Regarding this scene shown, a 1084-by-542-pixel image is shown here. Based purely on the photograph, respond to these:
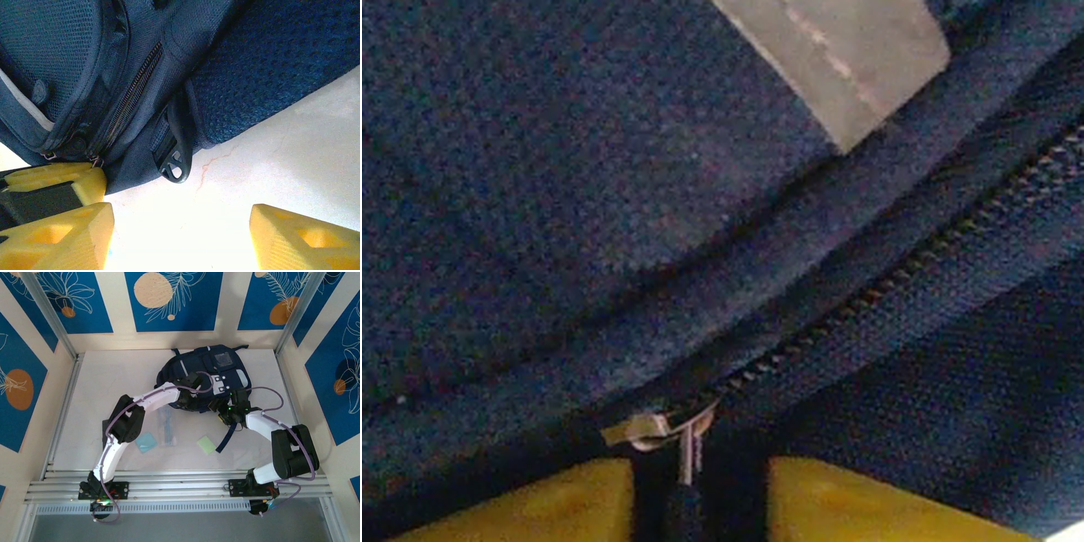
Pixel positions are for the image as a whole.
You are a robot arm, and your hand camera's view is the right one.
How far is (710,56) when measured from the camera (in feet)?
0.193

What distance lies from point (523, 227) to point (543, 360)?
1.1 cm

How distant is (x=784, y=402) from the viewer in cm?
8.5

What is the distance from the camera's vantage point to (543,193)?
6.0cm

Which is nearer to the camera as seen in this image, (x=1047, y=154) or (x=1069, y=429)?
(x=1047, y=154)

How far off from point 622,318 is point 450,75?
22mm

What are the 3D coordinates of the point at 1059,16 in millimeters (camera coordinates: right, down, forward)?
(26, -20, 65)

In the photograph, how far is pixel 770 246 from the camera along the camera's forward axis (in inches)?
2.59

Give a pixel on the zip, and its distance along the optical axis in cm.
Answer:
(1036,172), 7.3 cm

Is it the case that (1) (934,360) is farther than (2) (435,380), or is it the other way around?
(1) (934,360)

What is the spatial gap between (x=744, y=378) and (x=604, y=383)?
0.016 meters

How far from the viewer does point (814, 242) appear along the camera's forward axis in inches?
2.61

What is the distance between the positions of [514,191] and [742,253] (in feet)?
0.058

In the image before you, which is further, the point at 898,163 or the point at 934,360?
the point at 934,360

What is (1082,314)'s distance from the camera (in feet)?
0.314

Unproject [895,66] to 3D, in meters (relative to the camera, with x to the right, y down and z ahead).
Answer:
(0.013, -0.015, 0.063)

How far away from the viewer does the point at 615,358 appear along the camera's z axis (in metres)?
0.065

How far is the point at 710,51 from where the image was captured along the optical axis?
59mm
